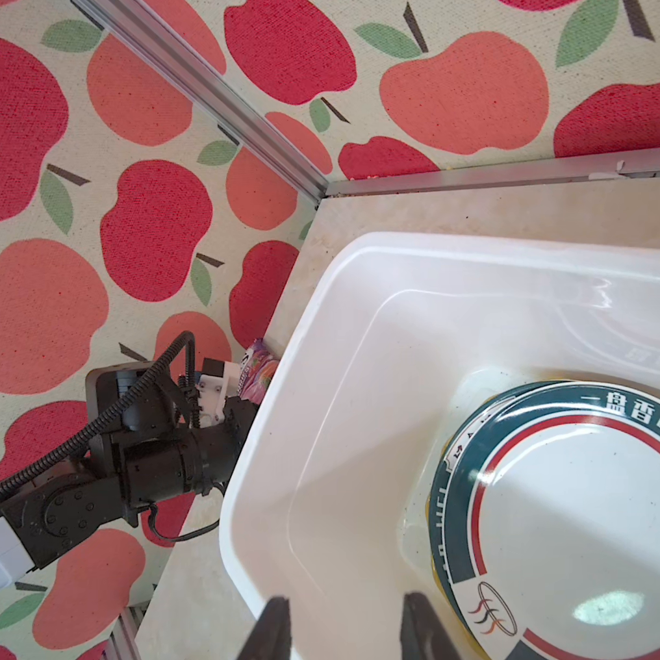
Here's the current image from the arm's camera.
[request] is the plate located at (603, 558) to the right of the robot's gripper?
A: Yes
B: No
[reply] A: Yes
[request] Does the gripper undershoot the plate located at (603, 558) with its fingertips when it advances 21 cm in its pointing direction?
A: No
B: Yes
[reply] A: No
